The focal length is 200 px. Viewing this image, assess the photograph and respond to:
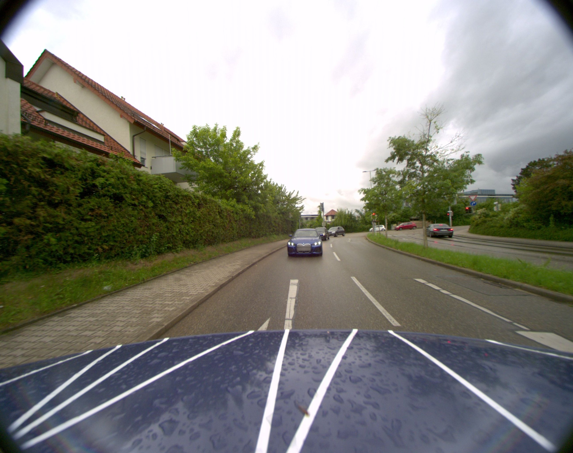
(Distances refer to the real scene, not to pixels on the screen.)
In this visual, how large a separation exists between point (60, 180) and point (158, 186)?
276 cm

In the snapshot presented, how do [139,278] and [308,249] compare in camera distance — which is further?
[308,249]

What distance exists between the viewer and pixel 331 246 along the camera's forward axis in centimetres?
1631

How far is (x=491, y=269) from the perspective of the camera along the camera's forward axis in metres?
5.96

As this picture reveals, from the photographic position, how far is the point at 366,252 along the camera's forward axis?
12.0 m

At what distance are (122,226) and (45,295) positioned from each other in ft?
6.98

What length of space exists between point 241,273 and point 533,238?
831 inches

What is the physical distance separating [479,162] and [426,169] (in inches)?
75.7

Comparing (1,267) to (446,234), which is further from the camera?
(446,234)

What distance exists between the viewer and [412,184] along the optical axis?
903 cm

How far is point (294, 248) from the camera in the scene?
10.1 meters

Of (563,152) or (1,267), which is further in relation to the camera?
(563,152)

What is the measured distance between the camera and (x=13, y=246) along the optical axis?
11.6 feet

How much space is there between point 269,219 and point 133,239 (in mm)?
16534

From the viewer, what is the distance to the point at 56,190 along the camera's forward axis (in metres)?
4.07

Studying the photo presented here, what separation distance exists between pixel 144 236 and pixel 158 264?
1118mm

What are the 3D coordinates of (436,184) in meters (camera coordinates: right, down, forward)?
(6.32, -1.88, 8.57)

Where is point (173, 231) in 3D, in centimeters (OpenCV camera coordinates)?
(-435, 11, 769)

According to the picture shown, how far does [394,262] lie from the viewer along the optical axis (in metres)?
8.68

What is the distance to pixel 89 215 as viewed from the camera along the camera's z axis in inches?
190

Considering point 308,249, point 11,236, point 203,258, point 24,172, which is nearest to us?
point 24,172

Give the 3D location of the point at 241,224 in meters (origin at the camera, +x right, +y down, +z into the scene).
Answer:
(-3.35, -0.32, 14.60)

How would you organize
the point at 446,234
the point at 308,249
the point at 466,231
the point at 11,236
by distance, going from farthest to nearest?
the point at 466,231 > the point at 446,234 > the point at 308,249 > the point at 11,236
